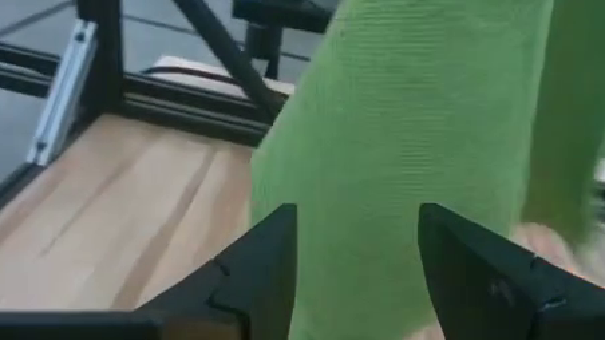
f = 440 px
Operator: how far between point (202, 228) and point (150, 275)
I need it in centimetres. Number only.
Robot: 6.4
Operator: how far is point (491, 98) from point (481, 336) in real life
I need it in centimetres. Number only.
Robot: 8.1
Operator: By what amount is point (150, 275) deeper than point (491, 98)? I need it in centimetres. Number only.
Robot: 21.8
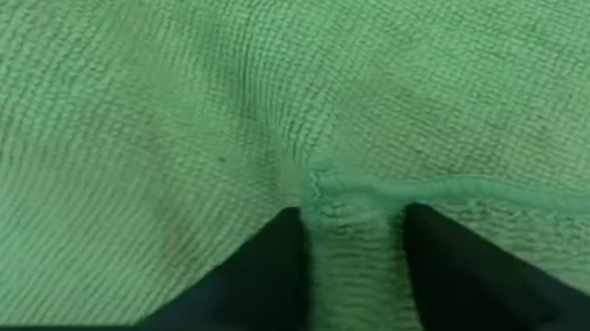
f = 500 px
Operator: how far between point (187, 201) and point (167, 180)
I need it in centimetres. Number only.
Robot: 0.7
Operator: how far is point (11, 80) from point (532, 296) in real life
I need it in centimetres. Number only.
Robot: 11.3
Operator: By what amount is point (215, 5) deeper than point (532, 296)? I need it in centimetres. Number only.
Robot: 5.1
